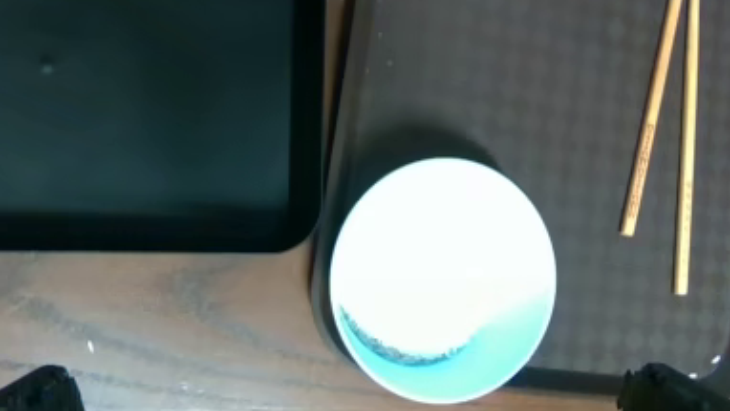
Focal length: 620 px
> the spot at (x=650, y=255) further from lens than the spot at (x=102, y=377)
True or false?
True.
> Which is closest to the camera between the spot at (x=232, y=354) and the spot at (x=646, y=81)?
The spot at (x=232, y=354).
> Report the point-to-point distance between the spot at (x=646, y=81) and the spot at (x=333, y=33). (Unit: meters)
0.210 m.
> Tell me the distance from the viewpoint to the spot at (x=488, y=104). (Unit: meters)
0.368 m.
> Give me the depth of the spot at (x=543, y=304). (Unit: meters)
0.321 m.
